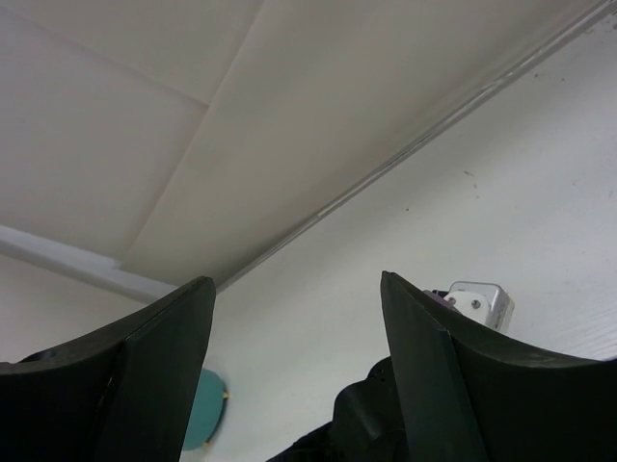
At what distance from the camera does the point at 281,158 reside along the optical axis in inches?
27.97

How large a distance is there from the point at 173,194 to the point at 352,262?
1.278ft

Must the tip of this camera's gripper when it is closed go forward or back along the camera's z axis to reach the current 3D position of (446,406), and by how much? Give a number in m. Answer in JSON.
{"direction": "back", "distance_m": 0.070}

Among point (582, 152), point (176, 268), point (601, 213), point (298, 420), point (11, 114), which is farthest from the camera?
point (176, 268)

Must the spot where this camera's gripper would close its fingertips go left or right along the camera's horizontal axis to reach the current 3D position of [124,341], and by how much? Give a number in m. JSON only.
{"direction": "left", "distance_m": 0.036}

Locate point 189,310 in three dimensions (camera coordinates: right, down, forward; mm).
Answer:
(-38, 24, 119)

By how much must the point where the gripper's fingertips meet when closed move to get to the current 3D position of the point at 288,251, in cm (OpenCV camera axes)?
(-4.1, 2.0, 66.8)

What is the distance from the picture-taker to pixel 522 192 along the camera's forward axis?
1.579 feet

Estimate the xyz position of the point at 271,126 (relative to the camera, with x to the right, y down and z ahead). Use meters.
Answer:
(-0.067, -0.184, 0.653)

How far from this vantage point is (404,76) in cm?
60.6

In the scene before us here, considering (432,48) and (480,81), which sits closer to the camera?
(432,48)

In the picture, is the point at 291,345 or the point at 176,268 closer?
the point at 291,345

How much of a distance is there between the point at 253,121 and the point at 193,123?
4.05 inches

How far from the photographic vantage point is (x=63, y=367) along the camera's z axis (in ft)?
0.21

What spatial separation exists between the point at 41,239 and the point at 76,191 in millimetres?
231

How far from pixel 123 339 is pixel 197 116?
611 millimetres

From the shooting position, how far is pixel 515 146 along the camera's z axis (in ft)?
1.72

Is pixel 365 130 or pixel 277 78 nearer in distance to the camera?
pixel 277 78

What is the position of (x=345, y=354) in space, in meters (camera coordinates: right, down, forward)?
(0.052, 0.179, 0.562)

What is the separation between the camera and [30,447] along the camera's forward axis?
0.06 meters

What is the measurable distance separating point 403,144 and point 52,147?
0.64 meters

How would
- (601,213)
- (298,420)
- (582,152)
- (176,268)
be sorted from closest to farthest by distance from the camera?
(601,213) → (582,152) → (298,420) → (176,268)

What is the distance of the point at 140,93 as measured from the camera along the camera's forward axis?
599mm

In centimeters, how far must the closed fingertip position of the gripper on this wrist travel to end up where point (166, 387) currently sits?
6.3

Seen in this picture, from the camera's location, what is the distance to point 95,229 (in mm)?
888

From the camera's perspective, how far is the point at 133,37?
52.7cm

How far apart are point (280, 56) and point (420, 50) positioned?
0.704 ft
